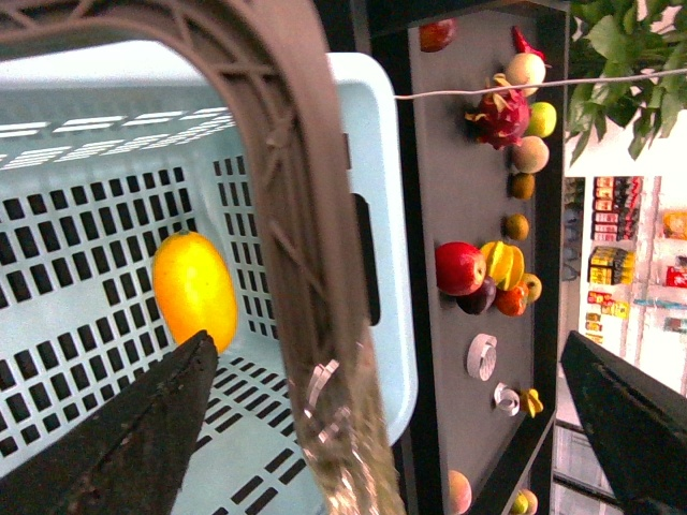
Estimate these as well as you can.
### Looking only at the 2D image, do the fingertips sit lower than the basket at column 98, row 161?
Yes.

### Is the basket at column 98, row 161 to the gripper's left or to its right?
Going by the photo, left.

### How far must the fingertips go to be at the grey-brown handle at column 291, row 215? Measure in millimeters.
Something like 45 mm.

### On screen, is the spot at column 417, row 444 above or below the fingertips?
In the image, the spot at column 417, row 444 is below the fingertips.

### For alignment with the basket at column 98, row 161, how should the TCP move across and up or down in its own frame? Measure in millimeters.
It's 195 mm to the left and 27 mm down in the gripper's frame.

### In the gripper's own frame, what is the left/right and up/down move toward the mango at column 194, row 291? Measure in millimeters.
The sideways and vertical offset from the gripper's axis to the mango at column 194, row 291 is 124 mm to the left and 116 mm down.

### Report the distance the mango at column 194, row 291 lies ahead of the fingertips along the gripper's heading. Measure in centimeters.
Roughly 19.5 cm.

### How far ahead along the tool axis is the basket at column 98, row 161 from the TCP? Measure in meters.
Roughly 0.237 m.

